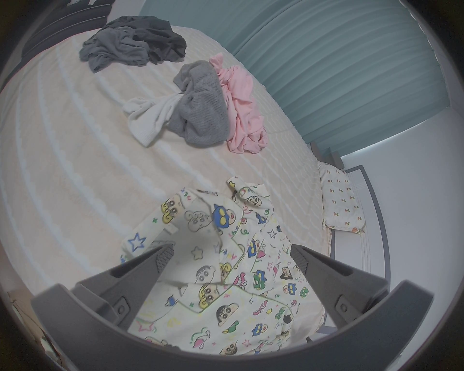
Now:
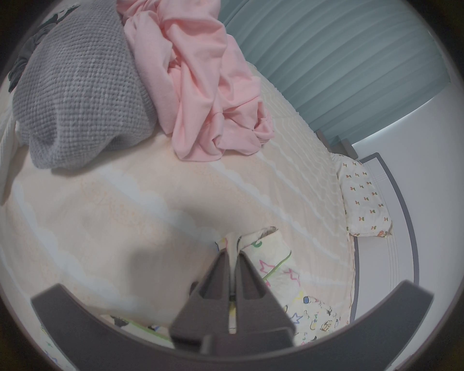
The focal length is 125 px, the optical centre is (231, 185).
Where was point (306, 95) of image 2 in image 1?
[304, 111]
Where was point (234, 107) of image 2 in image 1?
[251, 133]
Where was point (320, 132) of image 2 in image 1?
[314, 144]
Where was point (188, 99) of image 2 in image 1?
[238, 131]
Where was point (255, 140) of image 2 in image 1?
[257, 147]
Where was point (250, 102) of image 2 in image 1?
[258, 131]
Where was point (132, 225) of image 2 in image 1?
[218, 167]
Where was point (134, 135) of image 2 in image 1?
[223, 140]
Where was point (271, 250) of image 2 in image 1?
[260, 190]
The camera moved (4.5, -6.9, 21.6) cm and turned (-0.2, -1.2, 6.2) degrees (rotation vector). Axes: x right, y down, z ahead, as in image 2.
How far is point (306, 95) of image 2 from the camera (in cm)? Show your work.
Same point in image 1: (304, 111)
Lens distortion: too large to triangulate
Estimated depth ≈ 87.6 cm
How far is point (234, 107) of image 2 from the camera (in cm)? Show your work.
Same point in image 1: (251, 133)
Lens distortion: too large to triangulate
Estimated depth ≈ 13.3 cm
